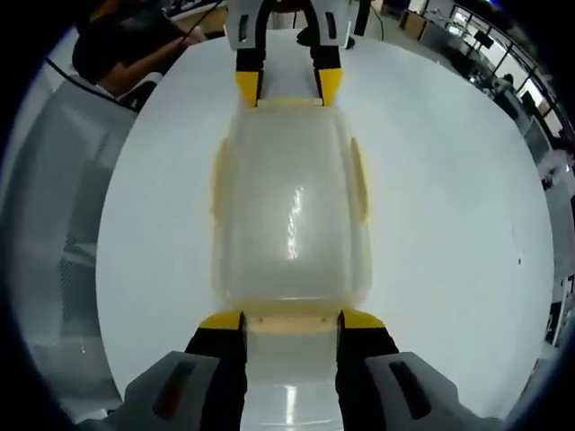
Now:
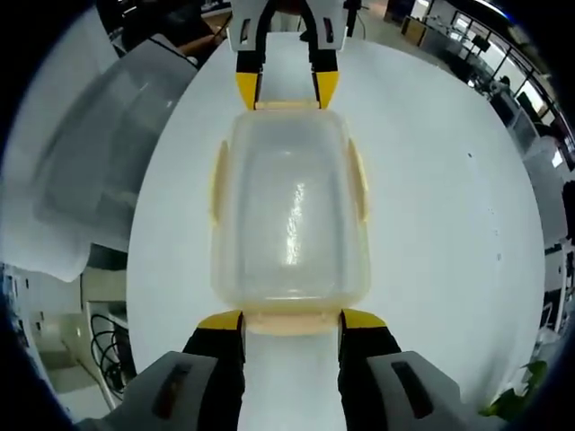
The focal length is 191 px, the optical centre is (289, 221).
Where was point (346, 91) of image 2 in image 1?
[395, 184]
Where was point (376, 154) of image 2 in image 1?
[421, 346]
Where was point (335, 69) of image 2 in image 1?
moved
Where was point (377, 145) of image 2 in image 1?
[428, 326]
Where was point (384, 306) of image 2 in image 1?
out of view
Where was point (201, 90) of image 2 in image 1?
[129, 175]
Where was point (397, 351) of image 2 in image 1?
on the gripper
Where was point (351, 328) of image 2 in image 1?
on the gripper
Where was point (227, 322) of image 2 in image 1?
on the gripper
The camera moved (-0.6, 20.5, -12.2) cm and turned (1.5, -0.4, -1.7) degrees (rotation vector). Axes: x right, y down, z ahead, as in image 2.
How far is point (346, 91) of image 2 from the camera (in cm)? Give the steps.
In image 1: (395, 184)
Lens distortion: too large to triangulate
Depth by eye ≈ 26.9 cm
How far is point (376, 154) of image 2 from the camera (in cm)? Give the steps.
In image 1: (421, 346)
Lens distortion: too large to triangulate
Depth by eye ≈ 22.7 cm
